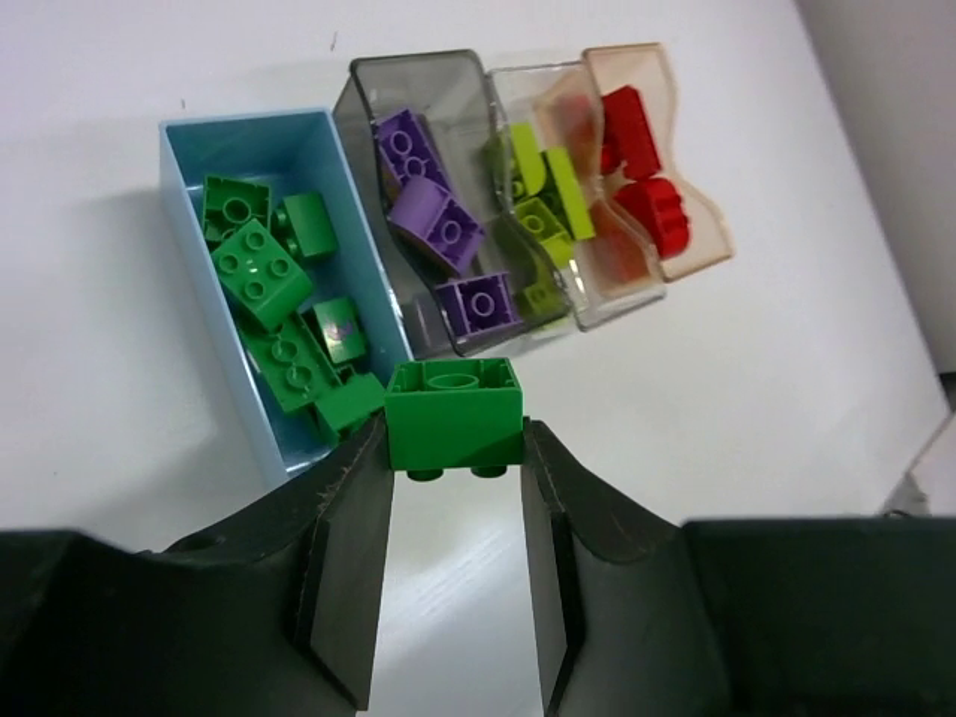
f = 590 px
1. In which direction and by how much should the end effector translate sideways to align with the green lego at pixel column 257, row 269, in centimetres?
Close to 9.7 cm left.
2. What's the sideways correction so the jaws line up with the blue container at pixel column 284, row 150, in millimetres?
93 mm left or so.
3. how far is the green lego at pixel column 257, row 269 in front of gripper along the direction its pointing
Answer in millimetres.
Looks like 124 mm.
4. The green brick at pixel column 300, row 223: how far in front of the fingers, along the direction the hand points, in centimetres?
Still 16.0 cm.
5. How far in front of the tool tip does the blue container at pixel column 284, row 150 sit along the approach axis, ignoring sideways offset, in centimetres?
19.2 cm ahead.
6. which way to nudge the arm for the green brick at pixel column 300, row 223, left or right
Left, I think.
